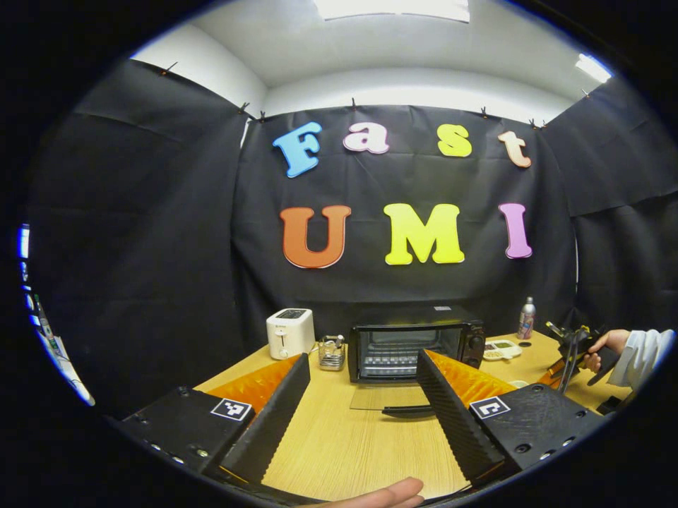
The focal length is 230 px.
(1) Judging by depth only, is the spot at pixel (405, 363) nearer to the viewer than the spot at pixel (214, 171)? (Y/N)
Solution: Y.
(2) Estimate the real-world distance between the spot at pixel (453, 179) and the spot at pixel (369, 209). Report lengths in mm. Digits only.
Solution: 416
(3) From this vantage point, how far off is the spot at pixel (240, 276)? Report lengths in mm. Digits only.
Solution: 991
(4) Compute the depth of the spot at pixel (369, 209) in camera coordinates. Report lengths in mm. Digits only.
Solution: 934
